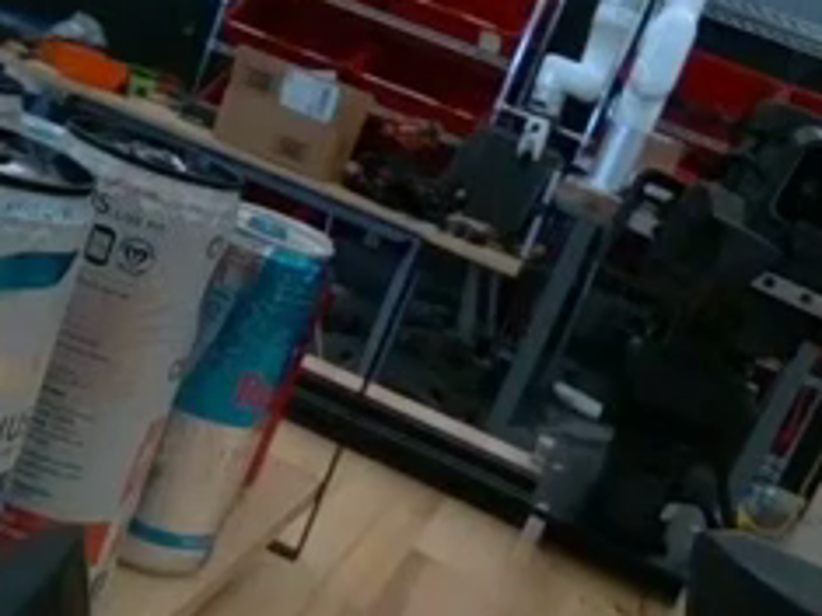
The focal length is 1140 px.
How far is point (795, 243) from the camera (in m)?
0.574
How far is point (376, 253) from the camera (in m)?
3.520
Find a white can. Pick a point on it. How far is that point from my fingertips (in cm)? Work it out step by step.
Where the fingertips would meet: at (421, 595), depth ≈ 11.0 cm
White can: at (264, 295), depth ≈ 39.4 cm
Forward = object depth − fingertip depth = 39.4 − 11.0 = 28.4 cm
Right of the fingertips ≈ -2.8 cm
Down from the fingertips ≈ -5.4 cm
Total distance = √(forward² + right² + down²) = √(28.4² + (-2.8)² + (-5.4)²) = 29.0 cm
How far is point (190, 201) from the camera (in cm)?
31.0
